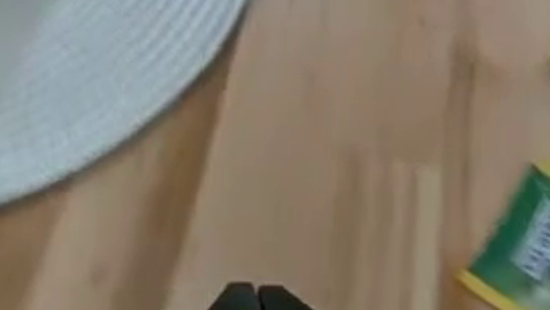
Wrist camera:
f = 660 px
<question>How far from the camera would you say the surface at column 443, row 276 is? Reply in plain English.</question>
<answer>In this image, the depth of the surface at column 443, row 276 is roughly 0.232 m.</answer>
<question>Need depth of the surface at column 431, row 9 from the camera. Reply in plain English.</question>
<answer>The picture puts the surface at column 431, row 9 at a depth of 0.301 m.</answer>
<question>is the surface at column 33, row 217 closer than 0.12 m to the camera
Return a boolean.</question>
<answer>False</answer>
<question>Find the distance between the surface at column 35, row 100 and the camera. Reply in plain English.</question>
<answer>The distance from the camera to the surface at column 35, row 100 is 0.240 m.</answer>
